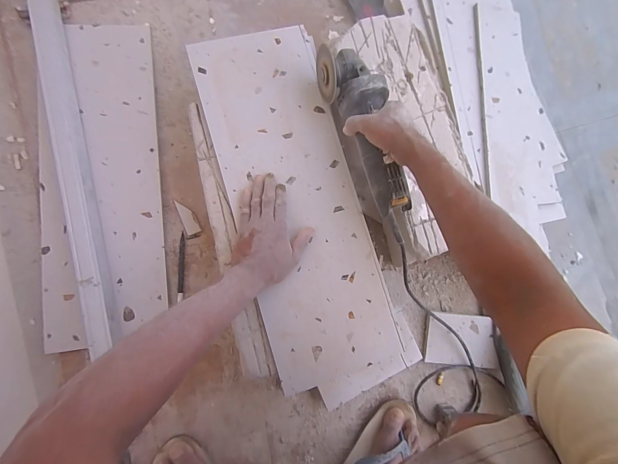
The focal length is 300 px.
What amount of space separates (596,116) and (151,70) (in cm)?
100.7

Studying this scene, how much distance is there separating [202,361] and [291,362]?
18.7 cm

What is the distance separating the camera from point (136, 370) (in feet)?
0.790

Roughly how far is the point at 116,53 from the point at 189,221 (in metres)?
0.340

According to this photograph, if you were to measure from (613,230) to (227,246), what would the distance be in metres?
0.877

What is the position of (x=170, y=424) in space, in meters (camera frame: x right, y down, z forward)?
(-0.242, 0.335, 0.517)

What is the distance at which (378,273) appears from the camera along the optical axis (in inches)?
19.24

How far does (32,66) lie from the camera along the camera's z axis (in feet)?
1.698

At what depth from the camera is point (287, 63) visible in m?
0.510

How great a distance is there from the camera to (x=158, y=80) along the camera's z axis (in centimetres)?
57.1

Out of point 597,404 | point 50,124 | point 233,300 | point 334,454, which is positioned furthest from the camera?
point 334,454

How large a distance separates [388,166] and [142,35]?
1.748 ft

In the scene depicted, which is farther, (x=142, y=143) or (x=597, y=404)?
(x=142, y=143)

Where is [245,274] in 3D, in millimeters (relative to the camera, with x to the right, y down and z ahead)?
(-88, 59, 411)

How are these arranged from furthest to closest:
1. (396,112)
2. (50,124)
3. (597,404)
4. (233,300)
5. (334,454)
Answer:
(334,454)
(50,124)
(396,112)
(233,300)
(597,404)

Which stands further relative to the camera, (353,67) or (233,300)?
(353,67)

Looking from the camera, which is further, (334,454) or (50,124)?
(334,454)

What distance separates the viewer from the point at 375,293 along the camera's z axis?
484 millimetres

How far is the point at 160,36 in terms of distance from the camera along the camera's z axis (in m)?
0.577

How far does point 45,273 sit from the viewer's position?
502 mm

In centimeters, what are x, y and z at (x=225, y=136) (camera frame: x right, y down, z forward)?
(-13.5, -15.5, 48.3)

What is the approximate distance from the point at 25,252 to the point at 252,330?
42.9 cm

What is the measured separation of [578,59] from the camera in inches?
29.20
